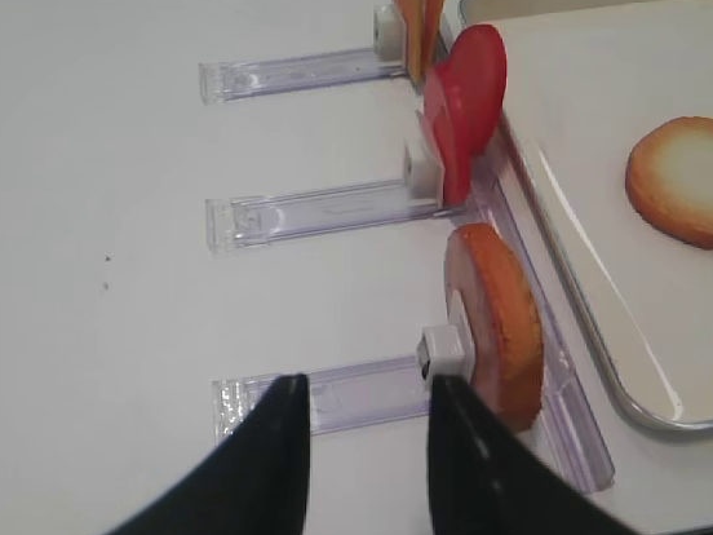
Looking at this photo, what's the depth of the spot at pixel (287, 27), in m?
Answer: approx. 0.536m
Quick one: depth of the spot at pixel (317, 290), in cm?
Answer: approx. 38.9cm
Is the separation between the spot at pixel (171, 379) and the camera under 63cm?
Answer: yes
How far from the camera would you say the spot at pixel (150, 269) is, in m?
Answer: approx. 0.408m
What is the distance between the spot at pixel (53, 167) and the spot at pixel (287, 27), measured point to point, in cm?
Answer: approx. 22.0cm
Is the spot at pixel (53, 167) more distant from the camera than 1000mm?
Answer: no
